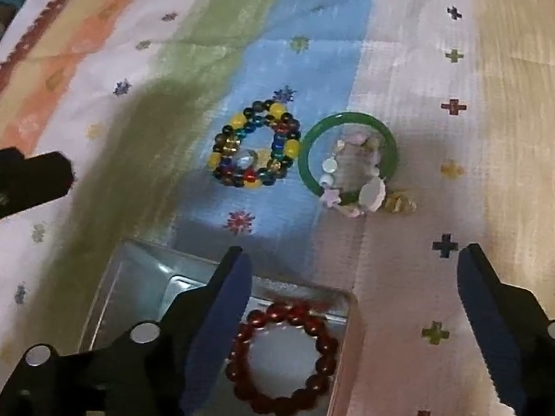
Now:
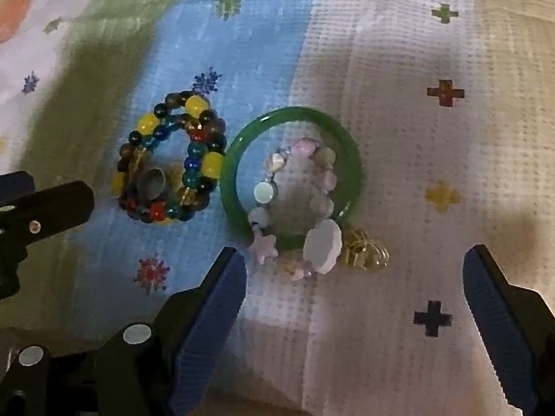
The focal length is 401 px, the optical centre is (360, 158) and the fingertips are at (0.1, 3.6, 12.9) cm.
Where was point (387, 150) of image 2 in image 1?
[415, 140]
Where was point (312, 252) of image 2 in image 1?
[365, 199]
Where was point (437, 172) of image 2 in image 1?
[448, 154]
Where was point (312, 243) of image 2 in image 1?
[365, 193]
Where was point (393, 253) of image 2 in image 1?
[419, 203]
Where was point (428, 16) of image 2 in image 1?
[443, 57]
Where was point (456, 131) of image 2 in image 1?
[461, 129]
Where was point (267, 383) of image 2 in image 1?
[327, 291]
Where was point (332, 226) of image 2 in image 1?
[379, 182]
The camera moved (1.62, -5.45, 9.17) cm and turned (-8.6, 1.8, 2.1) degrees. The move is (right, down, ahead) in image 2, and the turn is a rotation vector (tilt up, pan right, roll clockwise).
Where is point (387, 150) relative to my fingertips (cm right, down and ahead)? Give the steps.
Match in image 1: (415, 140)
Lens distortion: small
With the camera's turn undone = (415, 140) rotated by (8.6, -1.8, -2.1) degrees = (401, 77)
Parallax in y = 77 - 150 = -73 px
Pixels from centre = 77 - 158 = -81 px
Depth = (focal length * move down - pixels from centre * move ahead) / parallax = (401 * (-5.45) - (-81) * 9.17) / (-73) = (-2185.45 - (-742.77)) / (-73) = -1442.68 / (-73) = 19.8 cm
Right of the camera = (x - centre x) * depth / focal length = (387 - 360) * 19.8 / 401 = 1.3 cm
Down from the camera = (y - centre y) * depth / focal length = (150 - 158) * 19.8 / 401 = -0.4 cm
Offset = (right, down, depth) - fingertips = (1.3, -0.4, 19.8) - (0.1, 3.6, 12.9) = (1.2, -4.0, 6.9) cm
Would closing now pinch that exact spot? no
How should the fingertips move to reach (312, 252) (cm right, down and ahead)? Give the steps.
Match in image 1: (365, 199)
Lens distortion: small
With the camera's turn undone = (365, 199) rotated by (8.6, -1.8, -2.1) degrees = (353, 139)
Parallax in y = 139 - 252 = -113 px
Pixels from centre = 139 - 158 = -19 px
Depth = (focal length * move down - pixels from centre * move ahead) / parallax = (401 * (-5.45) - (-19) * 9.17) / (-113) = (-2185.45 - (-174.23)) / (-113) = -2011.22 / (-113) = 17.8 cm
Right of the camera = (x - centre x) * depth / focal length = (312 - 360) * 17.8 / 401 = -2.1 cm
Down from the camera = (y - centre y) * depth / focal length = (252 - 158) * 17.8 / 401 = 4.2 cm
Offset = (right, down, depth) - fingertips = (-2.1, 4.2, 17.8) - (0.1, 3.6, 12.9) = (-2.2, 0.6, 4.9) cm
Would closing now pinch that exact spot? no
